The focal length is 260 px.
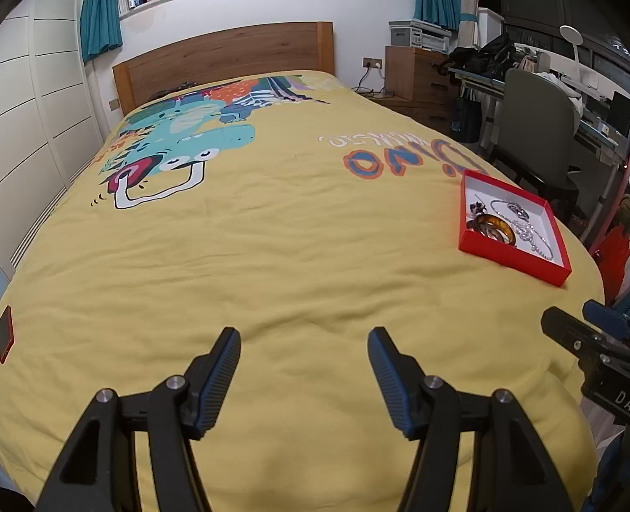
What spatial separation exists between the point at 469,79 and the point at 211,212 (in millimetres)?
1705

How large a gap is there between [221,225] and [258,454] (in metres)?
0.311

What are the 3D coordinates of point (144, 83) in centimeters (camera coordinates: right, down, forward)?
(-115.1, -120.9, 119.0)

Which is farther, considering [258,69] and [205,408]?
[258,69]

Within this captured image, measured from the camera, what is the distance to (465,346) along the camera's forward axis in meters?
0.219

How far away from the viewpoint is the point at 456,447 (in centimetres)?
4.6

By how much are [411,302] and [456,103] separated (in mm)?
1819

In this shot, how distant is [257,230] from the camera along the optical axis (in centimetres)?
35.9

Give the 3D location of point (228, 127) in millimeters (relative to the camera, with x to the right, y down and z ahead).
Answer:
(-279, -426, 746)

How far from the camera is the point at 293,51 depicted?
137.3 centimetres

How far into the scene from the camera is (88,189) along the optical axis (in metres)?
0.564

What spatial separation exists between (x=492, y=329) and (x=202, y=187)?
1.693ft

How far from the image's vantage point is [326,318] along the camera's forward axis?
0.846 feet

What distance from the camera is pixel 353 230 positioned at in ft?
1.146

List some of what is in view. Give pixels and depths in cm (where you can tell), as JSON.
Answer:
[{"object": "wooden headboard", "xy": [224, 60], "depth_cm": 129.2}, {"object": "shallow red box", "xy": [512, 262], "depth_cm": 29.2}, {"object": "yellow dinosaur quilt", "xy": [287, 254], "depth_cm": 32.4}, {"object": "pendant", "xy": [527, 229]}, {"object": "amber bangle", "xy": [493, 229]}]

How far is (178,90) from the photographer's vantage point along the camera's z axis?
130.5 cm

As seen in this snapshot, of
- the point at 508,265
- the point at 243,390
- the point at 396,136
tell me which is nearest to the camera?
the point at 243,390

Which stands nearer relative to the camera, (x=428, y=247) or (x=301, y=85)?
(x=428, y=247)
